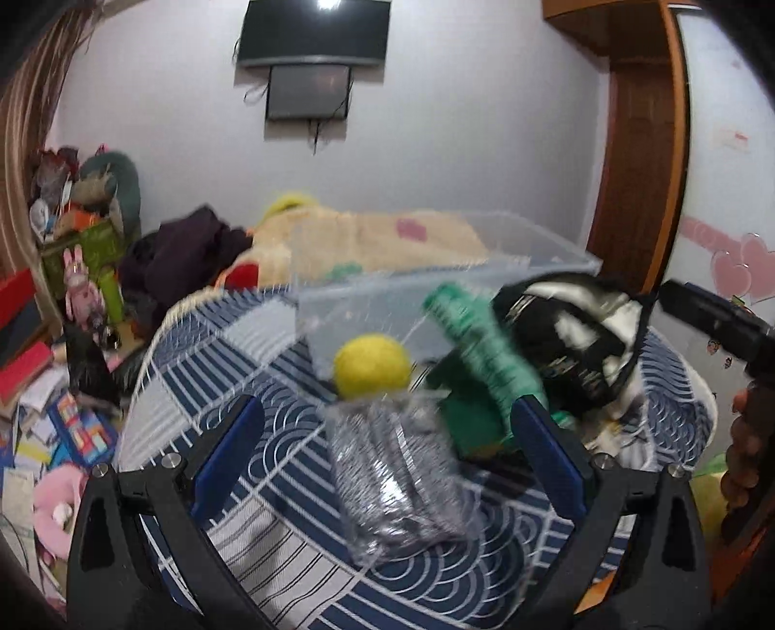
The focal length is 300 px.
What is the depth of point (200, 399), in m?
0.182
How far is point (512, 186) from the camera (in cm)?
168.9
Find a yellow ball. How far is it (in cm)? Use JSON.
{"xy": [372, 364], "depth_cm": 16.5}
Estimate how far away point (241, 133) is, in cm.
115.4
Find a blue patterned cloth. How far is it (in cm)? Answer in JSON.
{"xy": [278, 534], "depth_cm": 11.2}
